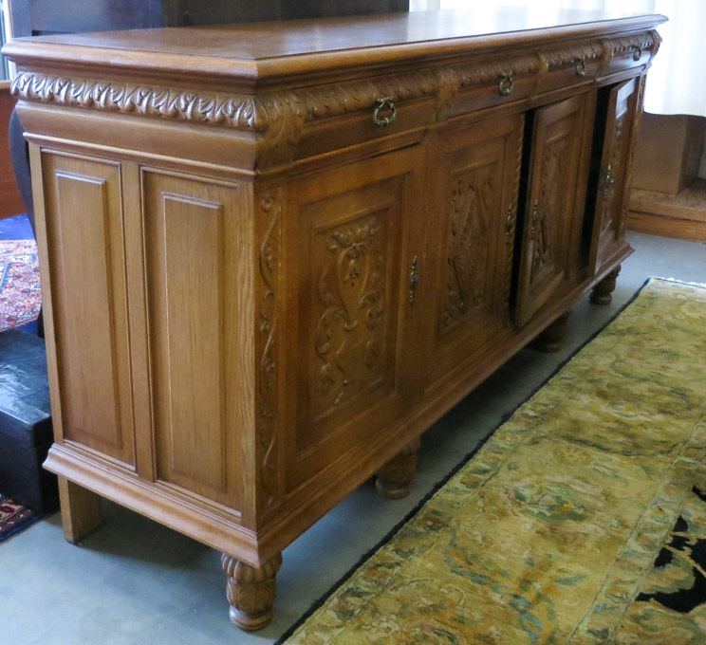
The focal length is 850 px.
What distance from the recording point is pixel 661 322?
2.81 m

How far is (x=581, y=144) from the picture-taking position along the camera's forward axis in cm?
245

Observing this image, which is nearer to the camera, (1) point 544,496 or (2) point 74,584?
(2) point 74,584

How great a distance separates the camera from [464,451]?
201 centimetres

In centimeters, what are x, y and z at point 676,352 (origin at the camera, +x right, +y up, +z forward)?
(99, -9, 259)

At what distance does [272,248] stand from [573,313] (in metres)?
1.92

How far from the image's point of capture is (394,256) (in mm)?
1585

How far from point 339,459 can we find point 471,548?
33 centimetres

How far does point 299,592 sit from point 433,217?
758 mm

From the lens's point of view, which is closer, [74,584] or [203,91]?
[203,91]

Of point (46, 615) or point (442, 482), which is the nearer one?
point (46, 615)

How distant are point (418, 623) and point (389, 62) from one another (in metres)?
0.93

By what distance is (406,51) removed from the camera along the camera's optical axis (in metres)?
1.41

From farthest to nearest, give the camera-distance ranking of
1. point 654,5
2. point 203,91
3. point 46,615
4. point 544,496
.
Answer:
point 654,5 > point 544,496 > point 46,615 > point 203,91

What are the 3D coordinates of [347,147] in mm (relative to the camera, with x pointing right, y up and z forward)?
(-8, 276, 1338)

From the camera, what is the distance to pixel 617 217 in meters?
2.91

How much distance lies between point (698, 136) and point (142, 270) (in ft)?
10.7

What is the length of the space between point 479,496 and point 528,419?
1.35 feet

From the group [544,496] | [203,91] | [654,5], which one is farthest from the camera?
[654,5]

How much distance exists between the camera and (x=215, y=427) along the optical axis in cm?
135

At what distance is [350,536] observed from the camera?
1.69 meters

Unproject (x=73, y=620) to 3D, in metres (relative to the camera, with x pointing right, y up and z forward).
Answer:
(-0.47, -0.51, 1.44)

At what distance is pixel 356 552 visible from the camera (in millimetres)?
1636
